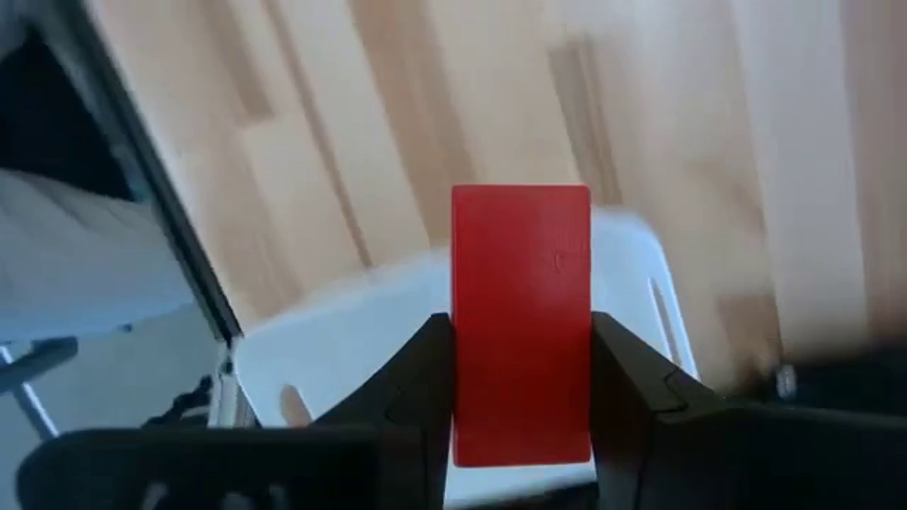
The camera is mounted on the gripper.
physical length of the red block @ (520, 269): 0.059 meters
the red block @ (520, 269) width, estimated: 0.029 meters
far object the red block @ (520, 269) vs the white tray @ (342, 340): the white tray
